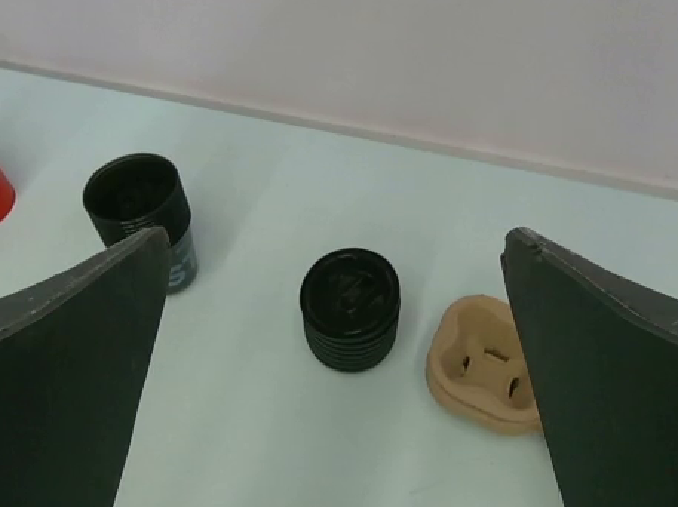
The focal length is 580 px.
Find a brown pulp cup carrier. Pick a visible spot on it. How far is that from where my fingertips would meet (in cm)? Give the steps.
Where the fingertips would meet: at (334, 239), depth ~ 14.9 cm
Brown pulp cup carrier: at (475, 369), depth ~ 52.4 cm
Forward = object depth - fingertip depth = 52.4 - 14.9 = 37.5 cm
Right of the fingertips ~ 12.5 cm
Down from the fingertips ~ 16.1 cm
Distance = sqrt(forward**2 + right**2 + down**2) = sqrt(37.5**2 + 12.5**2 + 16.1**2) = 42.7 cm
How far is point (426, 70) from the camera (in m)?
0.715
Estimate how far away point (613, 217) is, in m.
0.677
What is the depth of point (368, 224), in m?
0.683
